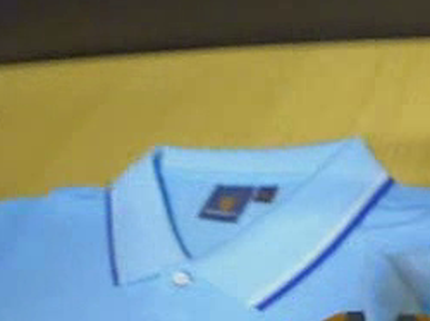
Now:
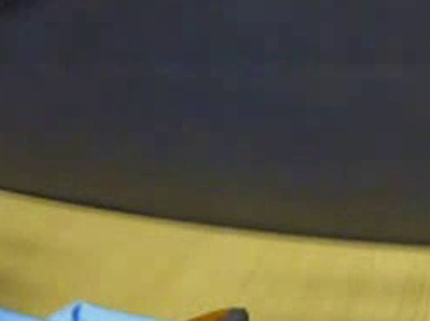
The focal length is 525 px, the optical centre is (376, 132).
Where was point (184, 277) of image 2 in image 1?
[284, 102]
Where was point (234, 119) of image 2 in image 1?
out of view
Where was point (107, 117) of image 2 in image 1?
out of view
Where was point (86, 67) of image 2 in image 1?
out of view
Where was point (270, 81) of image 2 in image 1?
out of view
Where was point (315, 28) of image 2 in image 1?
out of view
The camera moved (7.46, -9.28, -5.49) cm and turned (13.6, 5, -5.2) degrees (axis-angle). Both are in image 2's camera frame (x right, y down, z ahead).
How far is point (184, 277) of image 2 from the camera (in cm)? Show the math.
Same point in image 1: (284, 102)
Lens distortion: too large to triangulate
Estimated depth: about 41.7 cm
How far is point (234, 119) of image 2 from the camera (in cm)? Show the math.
Same point in image 1: out of view, so can't triangulate
Estimated depth: about 33.4 cm
